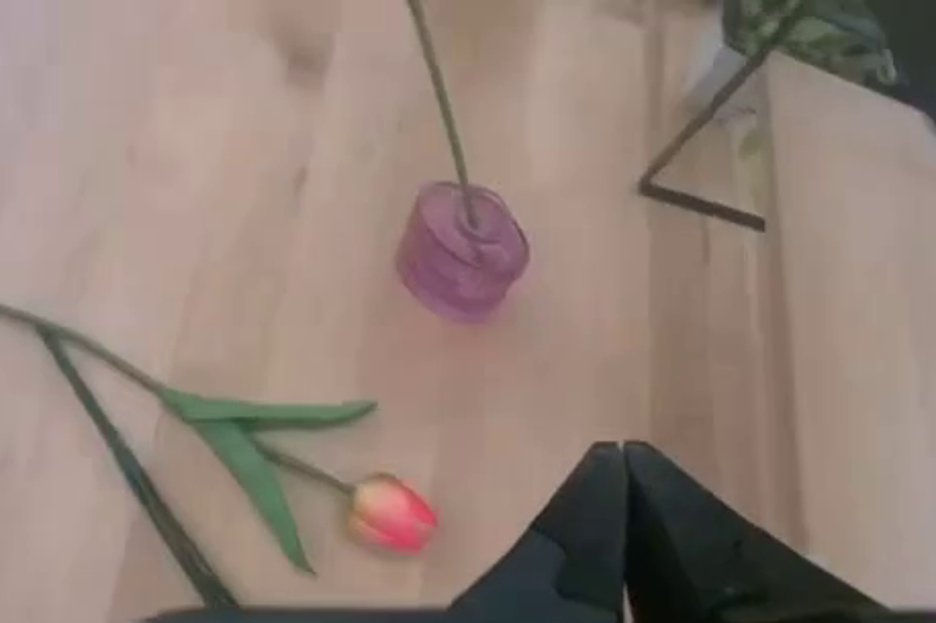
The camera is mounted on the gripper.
camera depth of the pink vase at (460, 258) = 34.8 centimeters.
closest to lens, the tulip stem at (293, 462) or the green stem at (452, 123) = The tulip stem.
the pink vase at (460, 258) - width = 6.8 centimeters.
the pink tulip at (393, 519) camera depth = 32.1 centimeters.
the pink tulip at (393, 519) aperture needed = 4.1 centimeters.
